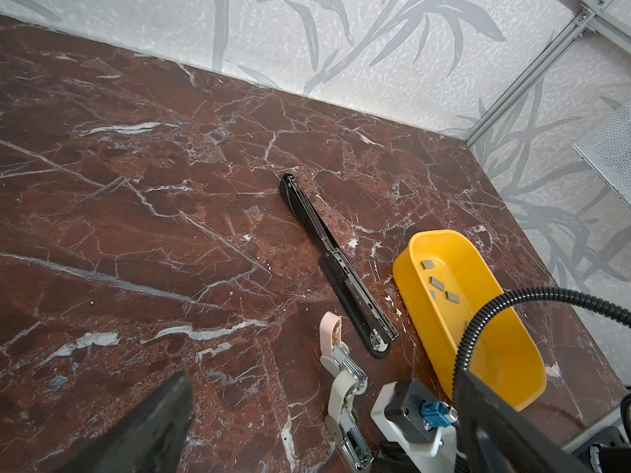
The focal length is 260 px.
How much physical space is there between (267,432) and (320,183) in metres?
0.35

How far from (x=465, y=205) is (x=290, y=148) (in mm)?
456

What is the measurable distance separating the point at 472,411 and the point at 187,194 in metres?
0.38

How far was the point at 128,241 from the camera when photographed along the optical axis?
312 mm

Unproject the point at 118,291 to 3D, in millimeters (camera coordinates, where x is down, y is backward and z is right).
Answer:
(53, -283, -205)

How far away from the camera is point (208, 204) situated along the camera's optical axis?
1.233 ft

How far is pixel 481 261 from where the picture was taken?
0.44 metres

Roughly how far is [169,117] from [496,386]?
0.65m

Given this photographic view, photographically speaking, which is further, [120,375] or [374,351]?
[374,351]

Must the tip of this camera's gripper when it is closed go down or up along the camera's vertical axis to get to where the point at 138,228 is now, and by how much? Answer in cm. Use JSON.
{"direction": "up", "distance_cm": 6.0}

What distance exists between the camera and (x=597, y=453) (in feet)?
1.26

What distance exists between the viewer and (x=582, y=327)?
583mm

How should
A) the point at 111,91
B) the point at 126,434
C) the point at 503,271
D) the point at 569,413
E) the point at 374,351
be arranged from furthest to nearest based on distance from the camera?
the point at 503,271 → the point at 569,413 → the point at 111,91 → the point at 374,351 → the point at 126,434

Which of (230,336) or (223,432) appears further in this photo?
(230,336)

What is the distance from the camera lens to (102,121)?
1.240ft

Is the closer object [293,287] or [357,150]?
[293,287]

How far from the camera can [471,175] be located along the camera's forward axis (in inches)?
29.46

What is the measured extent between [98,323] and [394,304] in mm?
367

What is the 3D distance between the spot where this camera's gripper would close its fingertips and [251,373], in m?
0.23

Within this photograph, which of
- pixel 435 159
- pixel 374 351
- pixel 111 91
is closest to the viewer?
pixel 374 351

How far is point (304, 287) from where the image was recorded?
367mm

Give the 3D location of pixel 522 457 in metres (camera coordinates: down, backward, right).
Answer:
(0.049, -0.061, 0.049)

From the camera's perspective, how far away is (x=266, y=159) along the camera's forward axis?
464 mm

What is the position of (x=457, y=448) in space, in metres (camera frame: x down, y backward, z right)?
(0.166, -0.220, 0.119)

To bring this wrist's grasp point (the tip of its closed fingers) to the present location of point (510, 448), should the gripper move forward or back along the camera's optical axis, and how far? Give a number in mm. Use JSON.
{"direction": "back", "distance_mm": 29}

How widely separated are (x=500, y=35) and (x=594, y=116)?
29.8cm

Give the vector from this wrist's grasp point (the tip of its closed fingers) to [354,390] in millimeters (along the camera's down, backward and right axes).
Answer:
(107, -197, 41)
